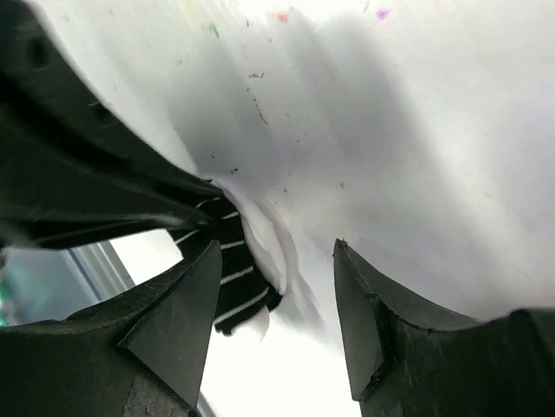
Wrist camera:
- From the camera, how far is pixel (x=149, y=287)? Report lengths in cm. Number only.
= 9.7
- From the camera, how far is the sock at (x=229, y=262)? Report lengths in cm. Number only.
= 17.9
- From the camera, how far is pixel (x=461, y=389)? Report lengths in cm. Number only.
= 4.5
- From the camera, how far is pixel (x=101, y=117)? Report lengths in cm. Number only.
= 12.2
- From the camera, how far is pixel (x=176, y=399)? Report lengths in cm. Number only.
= 9.3
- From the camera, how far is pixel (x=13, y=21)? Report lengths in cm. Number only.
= 8.5
